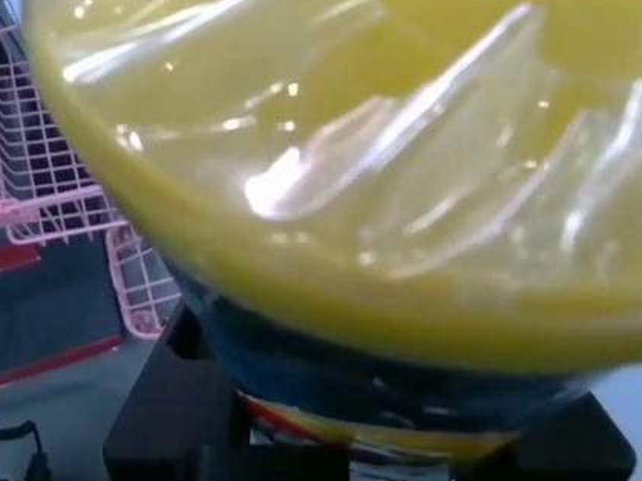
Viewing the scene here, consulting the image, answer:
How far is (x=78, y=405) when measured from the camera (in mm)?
1035

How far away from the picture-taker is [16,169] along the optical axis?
0.54 metres

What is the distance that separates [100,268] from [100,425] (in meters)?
0.33

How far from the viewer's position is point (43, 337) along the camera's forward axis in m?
0.98

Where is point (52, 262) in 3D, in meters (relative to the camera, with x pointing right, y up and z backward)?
(-0.558, -0.047, -1.020)

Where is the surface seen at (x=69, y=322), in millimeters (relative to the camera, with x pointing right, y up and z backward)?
(-506, -166, -992)

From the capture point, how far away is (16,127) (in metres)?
0.56

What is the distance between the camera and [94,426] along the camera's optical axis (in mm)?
1030

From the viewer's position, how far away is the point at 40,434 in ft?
3.31

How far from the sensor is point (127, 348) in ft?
3.53

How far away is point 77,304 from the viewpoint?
3.294 ft

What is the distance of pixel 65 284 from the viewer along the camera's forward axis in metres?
1.01

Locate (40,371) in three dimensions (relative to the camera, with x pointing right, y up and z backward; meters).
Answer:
(-0.565, -0.264, -0.991)
